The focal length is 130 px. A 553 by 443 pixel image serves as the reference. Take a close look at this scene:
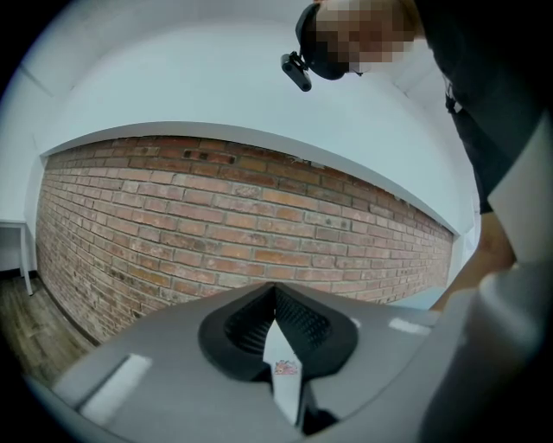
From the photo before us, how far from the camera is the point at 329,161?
0.462 metres

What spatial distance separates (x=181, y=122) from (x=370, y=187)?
886 millimetres

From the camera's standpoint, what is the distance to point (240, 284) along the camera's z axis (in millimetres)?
454

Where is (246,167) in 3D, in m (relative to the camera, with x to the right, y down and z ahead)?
(-0.113, -0.211, 0.484)

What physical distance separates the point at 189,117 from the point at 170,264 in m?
0.530

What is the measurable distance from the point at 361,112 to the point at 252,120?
1.801 ft

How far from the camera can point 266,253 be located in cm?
48.1

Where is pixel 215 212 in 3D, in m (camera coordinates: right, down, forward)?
(-0.221, -0.031, 0.454)

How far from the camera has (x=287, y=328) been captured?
8.5cm

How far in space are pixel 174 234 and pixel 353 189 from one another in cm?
80.8

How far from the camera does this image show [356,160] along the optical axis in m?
0.421

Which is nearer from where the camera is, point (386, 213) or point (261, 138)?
point (261, 138)

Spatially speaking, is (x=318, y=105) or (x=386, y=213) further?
(x=386, y=213)

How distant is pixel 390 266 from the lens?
2.010 feet

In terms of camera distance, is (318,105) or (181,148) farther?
(181,148)

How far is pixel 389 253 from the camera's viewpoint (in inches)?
24.12

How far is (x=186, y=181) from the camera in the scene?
0.436m
